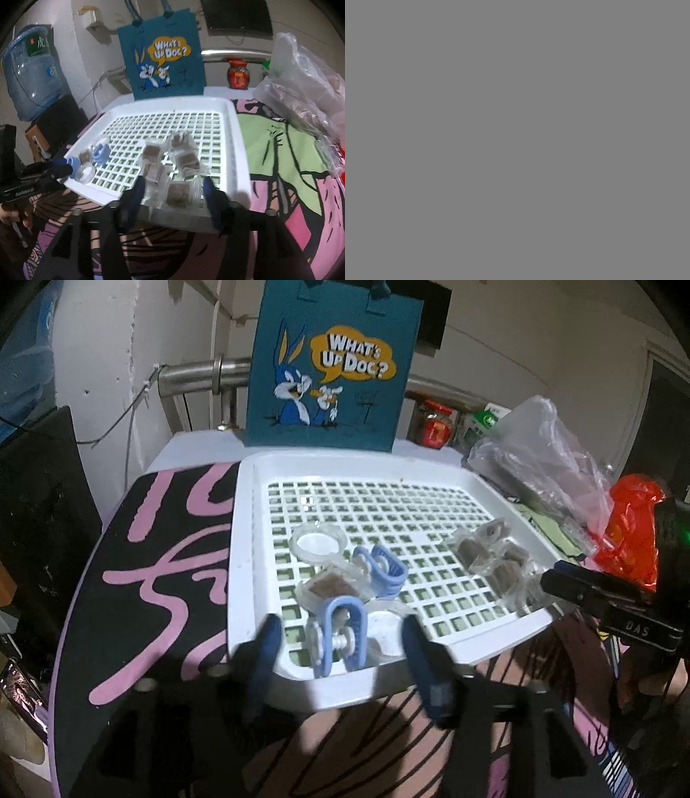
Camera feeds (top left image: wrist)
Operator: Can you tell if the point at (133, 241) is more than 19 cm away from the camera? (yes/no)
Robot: No
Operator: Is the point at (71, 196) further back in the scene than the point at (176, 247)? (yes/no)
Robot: Yes
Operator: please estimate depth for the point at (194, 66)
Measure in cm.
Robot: ~35.2 cm
